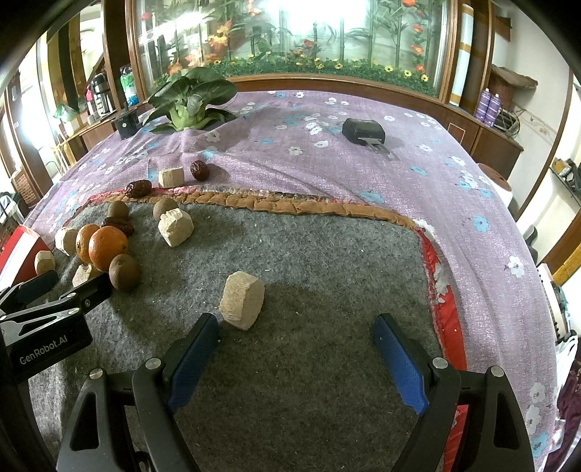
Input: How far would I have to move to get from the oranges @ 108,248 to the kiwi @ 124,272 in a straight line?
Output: That's roughly 2.7 cm.
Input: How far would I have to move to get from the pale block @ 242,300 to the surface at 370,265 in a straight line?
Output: That's roughly 7.9 cm.
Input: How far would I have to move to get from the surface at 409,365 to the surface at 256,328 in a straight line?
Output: That's roughly 7.7 cm.
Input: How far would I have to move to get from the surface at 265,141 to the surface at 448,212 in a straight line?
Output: That's roughly 23.0 cm.
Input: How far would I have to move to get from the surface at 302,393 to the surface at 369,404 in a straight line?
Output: That's roughly 3.4 cm.
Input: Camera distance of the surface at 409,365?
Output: Close to 6.9 cm.
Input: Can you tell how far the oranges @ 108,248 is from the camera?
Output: The depth is 11.7 cm.
